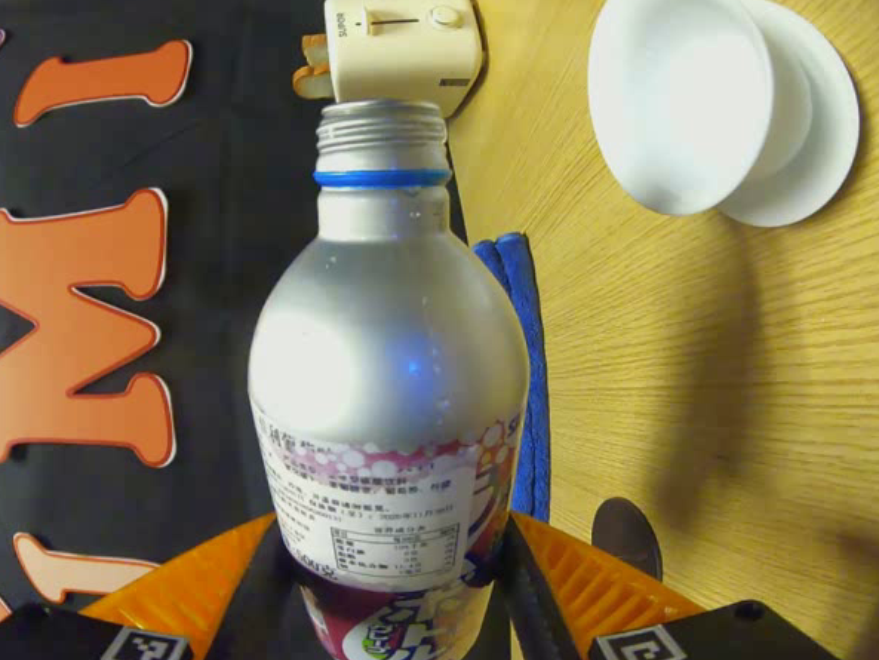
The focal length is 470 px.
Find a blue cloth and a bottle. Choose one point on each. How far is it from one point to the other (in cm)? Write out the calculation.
Blue cloth: pixel (507, 255), depth ≈ 39.6 cm
Bottle: pixel (389, 370), depth ≈ 8.3 cm
Offset across the image ≈ 13.2 cm
Depth offset = 39.6 - 8.3 = 31.3 cm
Straight-line distance = √(offset across the image² + depth offset²) = √(13.2² + 31.3²) = 34.0 cm
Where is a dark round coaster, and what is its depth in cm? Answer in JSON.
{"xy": [618, 530], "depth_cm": 24.7}
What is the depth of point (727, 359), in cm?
16.2
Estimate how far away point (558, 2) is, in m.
0.229
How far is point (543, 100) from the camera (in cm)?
30.6
